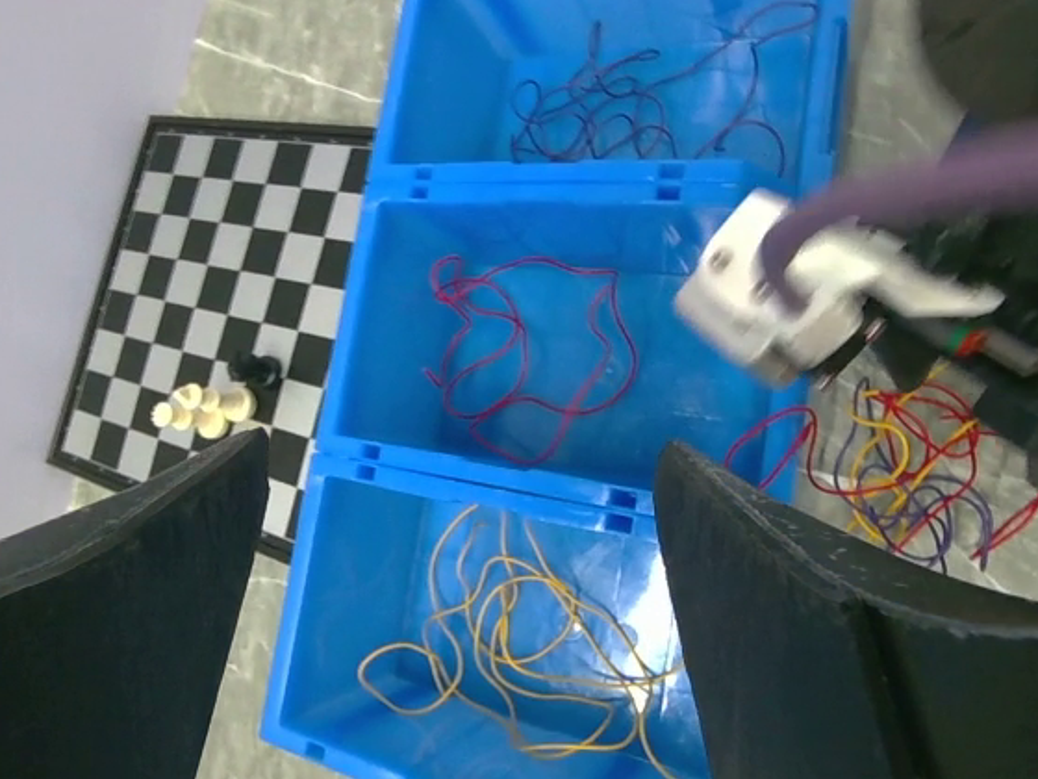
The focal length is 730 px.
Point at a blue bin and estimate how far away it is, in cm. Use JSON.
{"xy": [505, 2], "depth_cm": 45.2}
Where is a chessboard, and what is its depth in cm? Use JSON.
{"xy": [225, 266], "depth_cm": 56.7}
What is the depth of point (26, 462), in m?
0.601
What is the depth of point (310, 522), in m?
0.384
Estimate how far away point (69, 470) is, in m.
0.602
